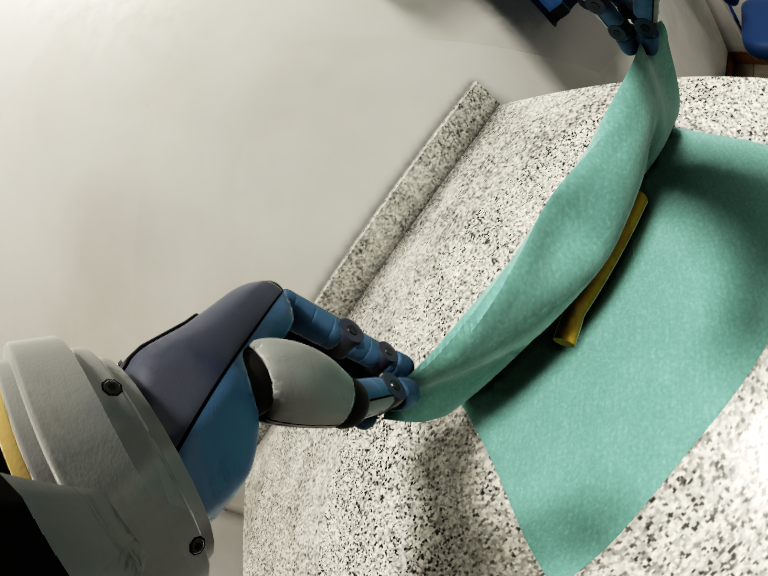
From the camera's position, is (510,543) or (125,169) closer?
(510,543)

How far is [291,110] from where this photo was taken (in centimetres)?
40.7

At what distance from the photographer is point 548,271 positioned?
14.1 centimetres

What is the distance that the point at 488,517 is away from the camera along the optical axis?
15.9cm

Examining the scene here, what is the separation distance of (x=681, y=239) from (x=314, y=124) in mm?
460

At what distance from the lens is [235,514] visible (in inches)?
25.91

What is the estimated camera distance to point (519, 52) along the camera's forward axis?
0.447m

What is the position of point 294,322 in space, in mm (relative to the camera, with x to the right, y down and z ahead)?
(-35, 13, 121)

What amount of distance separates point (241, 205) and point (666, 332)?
0.507 meters

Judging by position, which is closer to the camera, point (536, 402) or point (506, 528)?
point (506, 528)

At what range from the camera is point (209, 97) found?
365 millimetres

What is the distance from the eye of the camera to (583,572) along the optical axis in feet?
0.304

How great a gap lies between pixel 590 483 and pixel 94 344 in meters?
0.737

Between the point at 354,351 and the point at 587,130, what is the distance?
0.320m

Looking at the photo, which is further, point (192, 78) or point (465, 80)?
point (465, 80)

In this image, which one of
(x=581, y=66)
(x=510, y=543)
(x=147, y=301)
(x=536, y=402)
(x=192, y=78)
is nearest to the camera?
(x=510, y=543)

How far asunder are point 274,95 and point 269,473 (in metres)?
0.611

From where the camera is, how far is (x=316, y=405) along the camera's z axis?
0.271 ft

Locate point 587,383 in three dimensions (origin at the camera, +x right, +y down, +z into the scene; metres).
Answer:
(0.123, 0.058, 0.159)

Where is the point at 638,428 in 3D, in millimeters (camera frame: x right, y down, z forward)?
(133, 74, 118)

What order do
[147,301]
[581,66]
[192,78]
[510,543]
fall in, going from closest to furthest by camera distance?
[510,543] → [192,78] → [147,301] → [581,66]

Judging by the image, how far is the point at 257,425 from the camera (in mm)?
68

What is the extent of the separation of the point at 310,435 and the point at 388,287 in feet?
0.801
